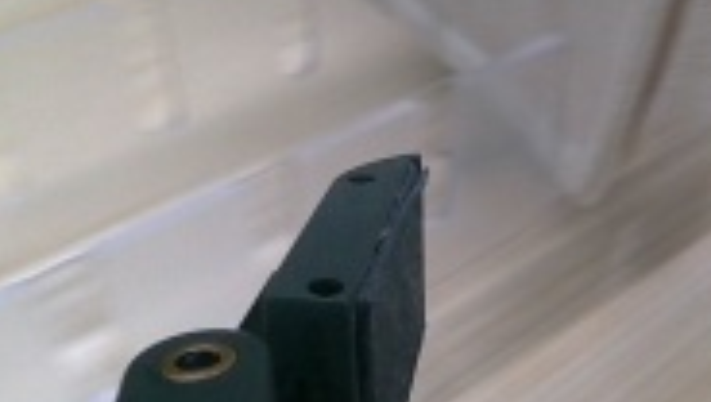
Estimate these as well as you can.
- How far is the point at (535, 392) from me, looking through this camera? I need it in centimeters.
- 20.1 cm
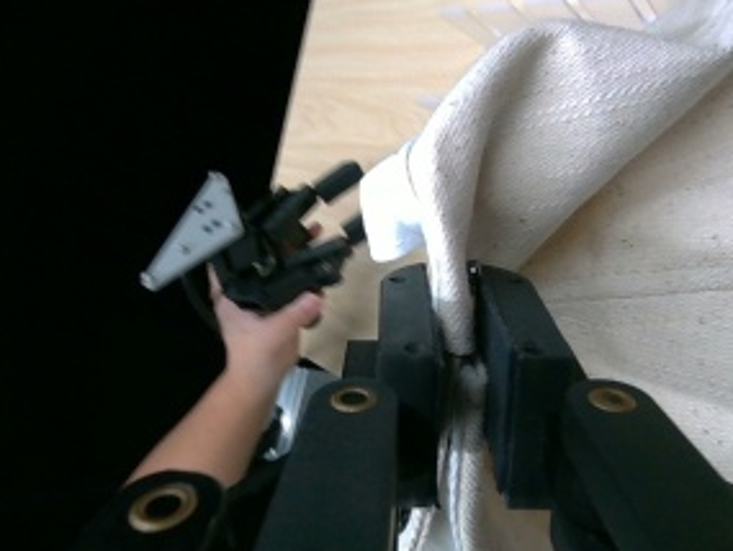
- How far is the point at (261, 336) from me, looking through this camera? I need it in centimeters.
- 42.1 cm
